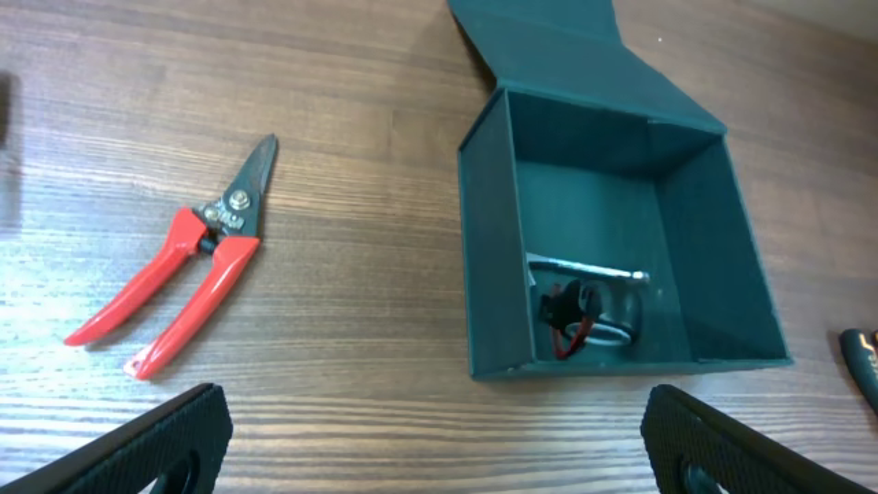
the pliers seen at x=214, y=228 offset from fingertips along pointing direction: 0.178 meters
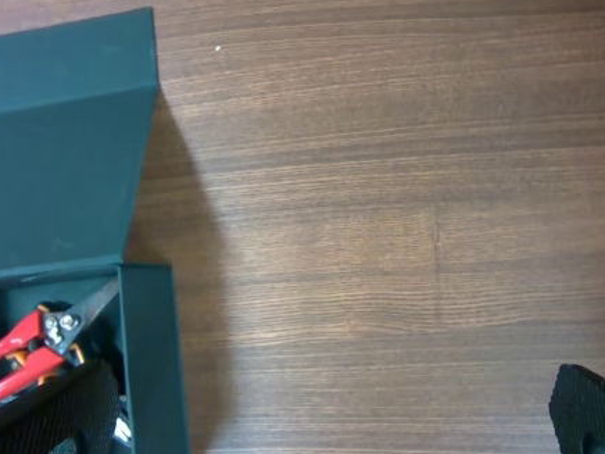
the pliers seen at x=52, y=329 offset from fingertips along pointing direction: 0.214 meters
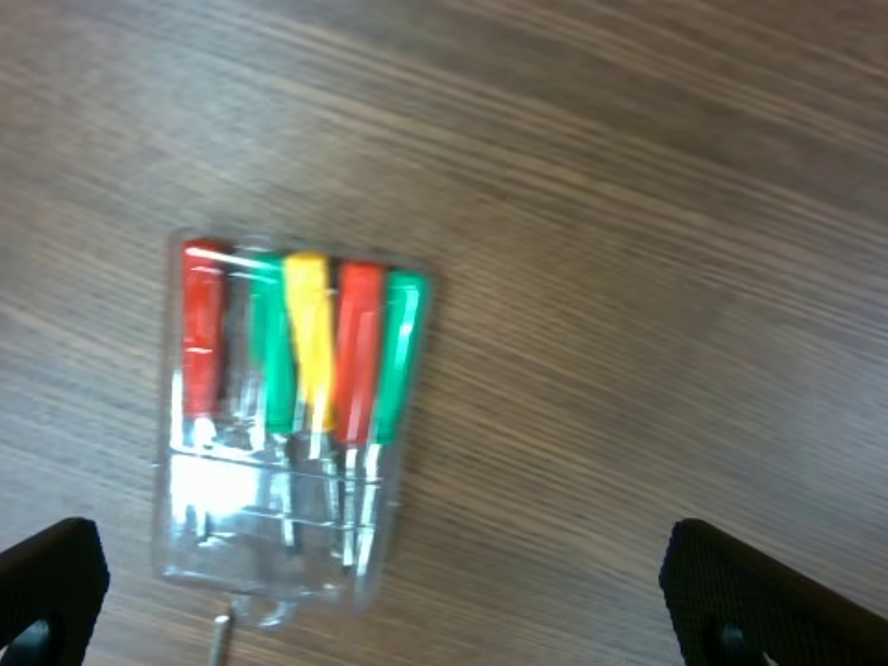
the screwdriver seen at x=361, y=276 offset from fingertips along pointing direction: 0.083 meters
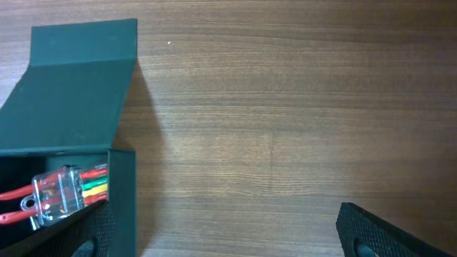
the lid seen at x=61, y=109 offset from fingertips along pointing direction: 0.261 meters
